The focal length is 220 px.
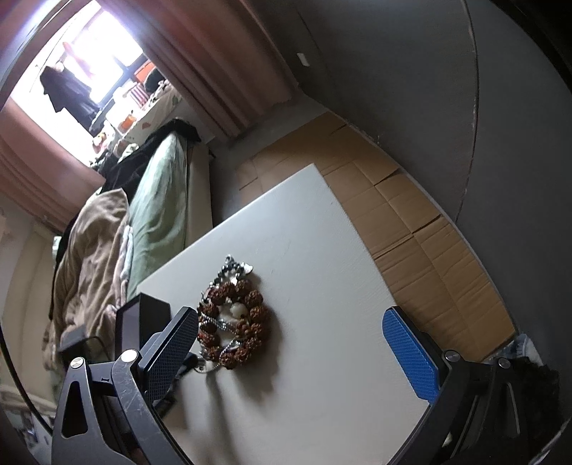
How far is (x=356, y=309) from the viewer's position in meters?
0.185

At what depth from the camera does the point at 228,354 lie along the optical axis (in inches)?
7.79

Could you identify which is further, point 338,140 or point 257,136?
point 257,136

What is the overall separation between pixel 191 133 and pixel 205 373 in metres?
1.292

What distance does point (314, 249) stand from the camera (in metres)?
0.234

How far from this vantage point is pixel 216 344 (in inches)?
8.37

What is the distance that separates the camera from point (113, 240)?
0.526 metres

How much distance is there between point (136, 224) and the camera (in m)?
0.581

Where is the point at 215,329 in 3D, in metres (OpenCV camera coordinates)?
(-0.081, 0.092, 0.221)

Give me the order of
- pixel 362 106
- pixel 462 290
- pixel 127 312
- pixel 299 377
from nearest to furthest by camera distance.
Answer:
pixel 299 377 → pixel 127 312 → pixel 462 290 → pixel 362 106

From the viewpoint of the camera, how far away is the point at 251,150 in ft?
4.167

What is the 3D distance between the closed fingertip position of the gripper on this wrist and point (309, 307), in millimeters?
85

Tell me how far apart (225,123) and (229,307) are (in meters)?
1.438

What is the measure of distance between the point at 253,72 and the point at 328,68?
0.651 meters

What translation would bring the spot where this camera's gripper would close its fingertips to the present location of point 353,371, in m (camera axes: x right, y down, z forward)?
(0.054, 0.070, 0.032)

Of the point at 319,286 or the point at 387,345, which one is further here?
the point at 319,286

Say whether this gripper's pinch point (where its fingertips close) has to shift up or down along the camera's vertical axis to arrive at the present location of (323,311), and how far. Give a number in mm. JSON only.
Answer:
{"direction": "down", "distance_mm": 25}

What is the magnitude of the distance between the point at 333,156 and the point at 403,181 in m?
0.347

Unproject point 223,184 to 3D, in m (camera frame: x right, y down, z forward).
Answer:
(-0.386, -0.363, 1.237)

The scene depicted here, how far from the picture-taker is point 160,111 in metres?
1.159

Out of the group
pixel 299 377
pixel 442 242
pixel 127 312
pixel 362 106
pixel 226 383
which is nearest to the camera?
pixel 299 377

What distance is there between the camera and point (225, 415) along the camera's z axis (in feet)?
0.621

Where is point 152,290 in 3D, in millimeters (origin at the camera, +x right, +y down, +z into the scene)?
(-260, 85, 358)

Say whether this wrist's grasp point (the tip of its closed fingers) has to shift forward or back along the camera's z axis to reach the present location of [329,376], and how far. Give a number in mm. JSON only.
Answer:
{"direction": "forward", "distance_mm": 39}

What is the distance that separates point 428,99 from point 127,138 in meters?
1.828

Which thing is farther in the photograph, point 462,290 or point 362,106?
point 362,106

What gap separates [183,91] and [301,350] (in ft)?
4.942
